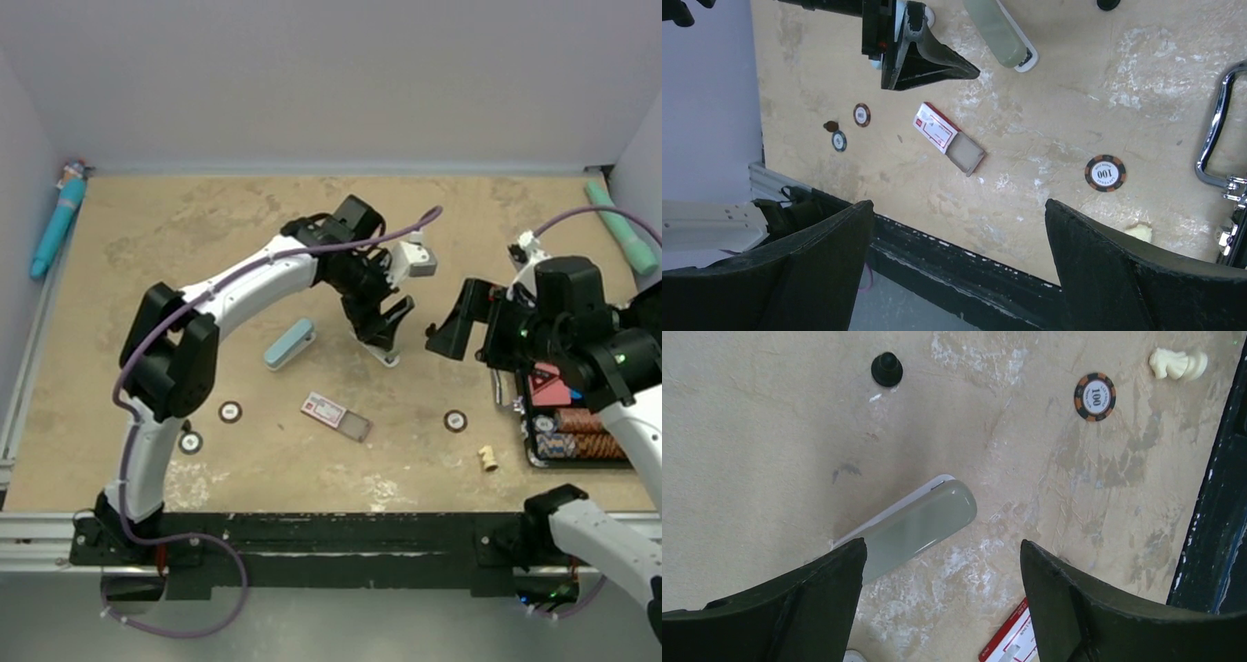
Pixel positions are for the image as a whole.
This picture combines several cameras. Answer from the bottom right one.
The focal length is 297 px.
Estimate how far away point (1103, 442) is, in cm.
26.0
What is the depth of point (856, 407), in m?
0.204
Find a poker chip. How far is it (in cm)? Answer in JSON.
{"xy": [1096, 395], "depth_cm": 24.7}
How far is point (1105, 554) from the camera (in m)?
0.280
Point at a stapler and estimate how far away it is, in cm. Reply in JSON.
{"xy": [917, 524], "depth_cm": 17.9}
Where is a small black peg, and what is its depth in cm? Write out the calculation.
Pixel: (887, 369)
Endpoints: (872, 377), (901, 363)
Apparent size = sqrt((901 - 872)^2 + (377 - 363)^2) = 32 px
Real size ≈ 2.1 cm
Distance from the camera = focal length * real size / apparent size = 297 * 2.1 / 32 = 19.5 cm
